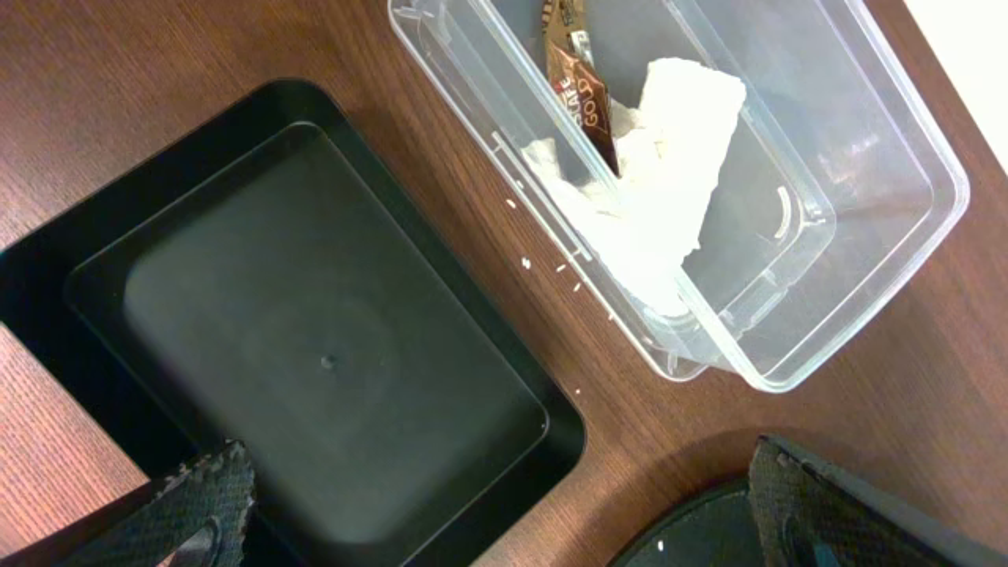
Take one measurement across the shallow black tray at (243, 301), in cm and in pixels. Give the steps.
Actual size ≈ 19.4 cm
Opposite edges: (150, 475), (441, 245)
Apparent size = √((441 - 150)² + (475 - 245)²) = 371 px
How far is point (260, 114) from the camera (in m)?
0.283
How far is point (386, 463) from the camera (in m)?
0.312
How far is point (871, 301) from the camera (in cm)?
27.2
